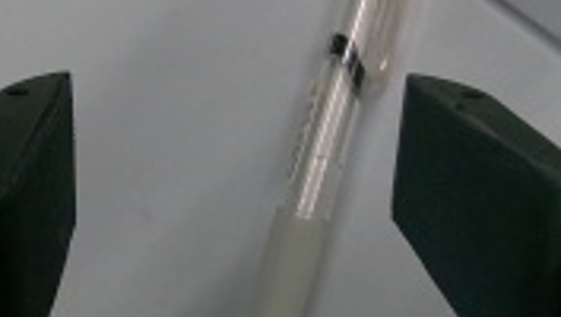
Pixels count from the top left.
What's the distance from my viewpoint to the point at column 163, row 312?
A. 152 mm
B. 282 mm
A
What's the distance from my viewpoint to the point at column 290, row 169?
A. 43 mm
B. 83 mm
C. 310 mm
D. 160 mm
D
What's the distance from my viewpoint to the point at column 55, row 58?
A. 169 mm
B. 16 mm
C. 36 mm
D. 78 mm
A
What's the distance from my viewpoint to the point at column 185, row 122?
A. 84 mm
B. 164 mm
B
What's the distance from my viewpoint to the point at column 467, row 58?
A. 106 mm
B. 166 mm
B
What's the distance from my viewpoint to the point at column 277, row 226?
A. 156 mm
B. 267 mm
A
